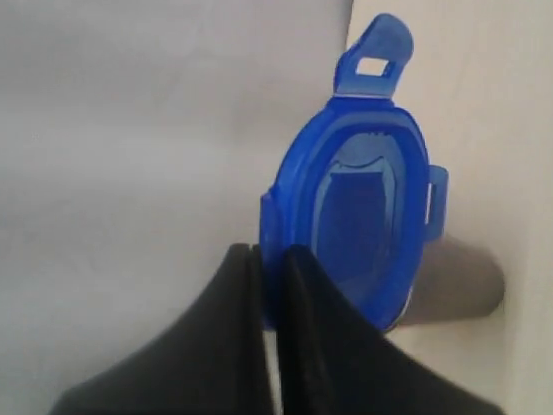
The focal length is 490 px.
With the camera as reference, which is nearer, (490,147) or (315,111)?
(490,147)

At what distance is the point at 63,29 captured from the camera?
0.41m

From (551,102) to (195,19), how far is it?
0.32m

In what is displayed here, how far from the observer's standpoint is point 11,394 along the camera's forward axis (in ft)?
1.36

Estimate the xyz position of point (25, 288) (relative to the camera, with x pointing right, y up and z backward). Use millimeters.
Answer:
(-204, -65, -410)

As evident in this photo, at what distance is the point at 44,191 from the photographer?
16.10 inches

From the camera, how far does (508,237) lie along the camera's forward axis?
1.236 ft

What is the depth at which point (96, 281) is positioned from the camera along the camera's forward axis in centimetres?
44.1

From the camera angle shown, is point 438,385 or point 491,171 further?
point 491,171

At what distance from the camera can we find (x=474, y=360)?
391 mm

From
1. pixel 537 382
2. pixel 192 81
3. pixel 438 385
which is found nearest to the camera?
pixel 438 385

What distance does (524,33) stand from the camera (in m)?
0.38

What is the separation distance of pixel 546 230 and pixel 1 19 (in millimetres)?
438

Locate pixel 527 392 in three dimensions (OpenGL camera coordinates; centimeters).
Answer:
(17.5, -12.8, -35.6)

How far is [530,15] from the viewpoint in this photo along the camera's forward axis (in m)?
0.38

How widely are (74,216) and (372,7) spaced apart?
373 mm

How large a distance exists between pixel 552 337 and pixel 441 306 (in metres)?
0.08

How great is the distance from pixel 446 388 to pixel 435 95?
0.42 metres

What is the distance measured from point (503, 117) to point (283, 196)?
32.4 cm

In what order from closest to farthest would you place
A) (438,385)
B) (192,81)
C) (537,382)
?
(438,385), (537,382), (192,81)

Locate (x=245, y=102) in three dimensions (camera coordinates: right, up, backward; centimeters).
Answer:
(-3.2, 10.9, -50.3)

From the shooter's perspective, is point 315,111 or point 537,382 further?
point 315,111

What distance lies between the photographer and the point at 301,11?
1.733 feet
